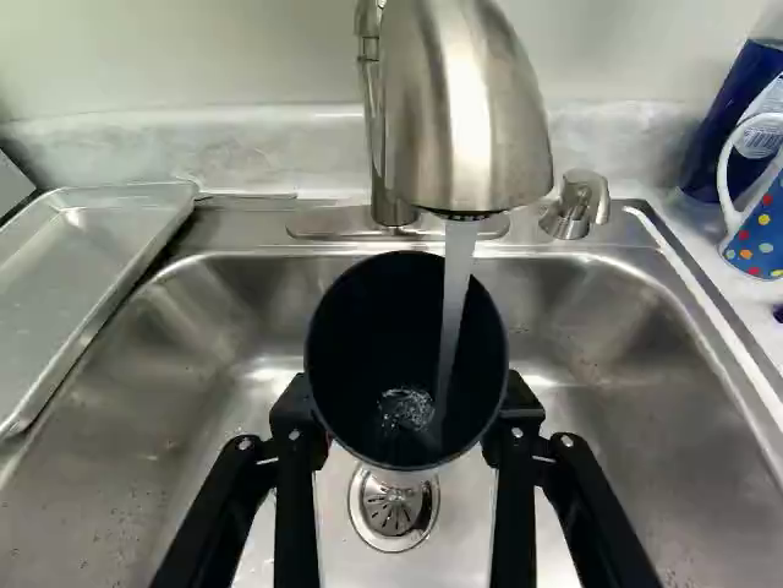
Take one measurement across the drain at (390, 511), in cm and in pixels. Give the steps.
Real span: about 10.6 cm
Edge pixels: (349, 506), (435, 517)
Span in the image = sqrt((435 - 349)^2 + (517 - 506)^2) = 87 px
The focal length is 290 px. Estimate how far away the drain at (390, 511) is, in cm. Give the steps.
Depth = focal length * real span / span in the image = 290 * 10.6 / 87 = 35.3 cm
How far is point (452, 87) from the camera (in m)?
0.080
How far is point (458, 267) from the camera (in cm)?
11.2
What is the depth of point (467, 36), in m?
0.081
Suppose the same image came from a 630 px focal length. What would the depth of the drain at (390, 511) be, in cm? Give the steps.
Depth = focal length * real span / span in the image = 630 * 10.6 / 87 = 76.8 cm
